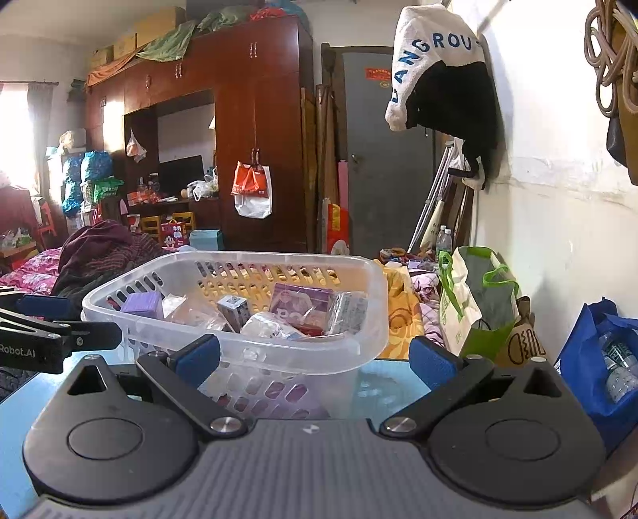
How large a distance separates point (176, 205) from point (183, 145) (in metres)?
0.794

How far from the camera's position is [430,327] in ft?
2.782

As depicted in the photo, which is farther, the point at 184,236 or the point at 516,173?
the point at 184,236

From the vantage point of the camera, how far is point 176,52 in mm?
2051

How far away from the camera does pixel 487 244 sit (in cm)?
119.7

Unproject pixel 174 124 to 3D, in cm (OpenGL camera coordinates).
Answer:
(-160.2, 161.1, -281.3)

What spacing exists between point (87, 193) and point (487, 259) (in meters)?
3.362

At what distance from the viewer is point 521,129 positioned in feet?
2.533

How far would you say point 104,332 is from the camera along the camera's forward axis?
0.155 meters

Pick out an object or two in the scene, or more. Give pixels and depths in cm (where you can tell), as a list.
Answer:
- green-handled bag [474, 303]: 60.7 cm
- blue bag [598, 359]

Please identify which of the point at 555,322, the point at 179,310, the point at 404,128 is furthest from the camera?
the point at 404,128

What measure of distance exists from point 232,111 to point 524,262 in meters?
2.386

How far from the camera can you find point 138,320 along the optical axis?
0.657 feet

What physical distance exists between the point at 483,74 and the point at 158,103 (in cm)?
283.0

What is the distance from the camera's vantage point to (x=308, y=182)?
240.8cm

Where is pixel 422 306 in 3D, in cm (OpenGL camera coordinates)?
(36.0, -13.3, -95.5)

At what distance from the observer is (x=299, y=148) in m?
2.259

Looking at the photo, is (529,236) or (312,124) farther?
(312,124)
